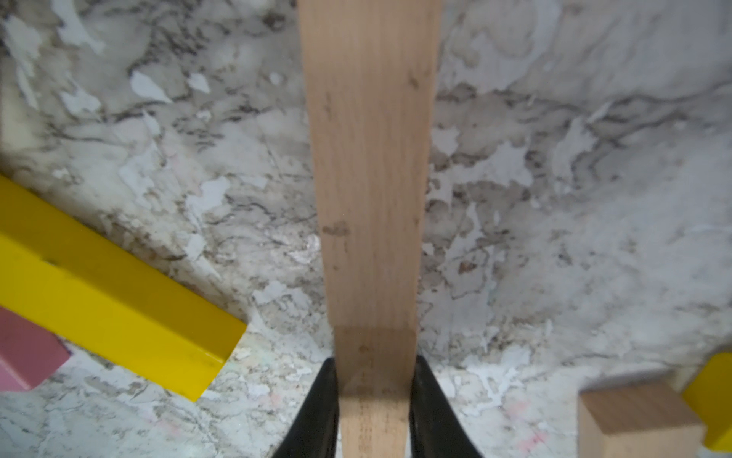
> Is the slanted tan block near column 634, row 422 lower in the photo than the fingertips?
Yes
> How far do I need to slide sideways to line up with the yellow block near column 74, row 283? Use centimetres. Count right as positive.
-8.3
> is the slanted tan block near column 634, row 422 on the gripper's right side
Yes
